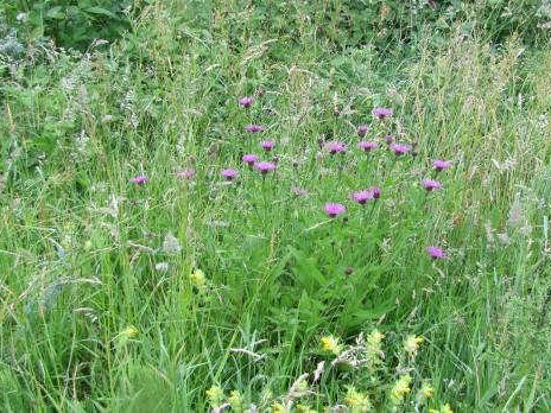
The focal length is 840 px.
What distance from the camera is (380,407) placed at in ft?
6.36

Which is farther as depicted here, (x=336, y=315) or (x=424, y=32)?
(x=424, y=32)

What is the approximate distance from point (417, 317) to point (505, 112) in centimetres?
162

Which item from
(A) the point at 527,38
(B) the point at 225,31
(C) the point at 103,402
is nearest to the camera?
(C) the point at 103,402

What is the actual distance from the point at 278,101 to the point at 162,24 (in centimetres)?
62

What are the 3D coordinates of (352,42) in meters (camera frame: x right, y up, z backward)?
(0.41, 0.89, -4.53)

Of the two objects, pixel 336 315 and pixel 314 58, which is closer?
pixel 336 315

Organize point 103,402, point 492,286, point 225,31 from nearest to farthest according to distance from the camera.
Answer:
point 103,402 < point 492,286 < point 225,31

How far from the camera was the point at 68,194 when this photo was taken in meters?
3.13

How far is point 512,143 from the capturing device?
3.26m

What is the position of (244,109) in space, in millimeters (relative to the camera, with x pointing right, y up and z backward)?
(-129, 398, -3484)

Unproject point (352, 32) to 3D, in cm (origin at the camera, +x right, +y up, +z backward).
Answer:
(43, 97, -468)

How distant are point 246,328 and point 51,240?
61cm

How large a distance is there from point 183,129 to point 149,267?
22.9 inches

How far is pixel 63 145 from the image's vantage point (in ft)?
10.9

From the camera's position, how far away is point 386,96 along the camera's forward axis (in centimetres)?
378

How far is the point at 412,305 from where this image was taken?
2.43 meters

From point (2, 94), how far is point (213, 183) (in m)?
1.69

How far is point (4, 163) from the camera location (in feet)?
10.4

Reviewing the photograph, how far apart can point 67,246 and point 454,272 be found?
1.13m

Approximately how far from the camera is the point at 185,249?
231cm

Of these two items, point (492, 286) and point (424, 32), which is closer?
point (492, 286)

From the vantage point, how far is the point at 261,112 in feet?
11.8
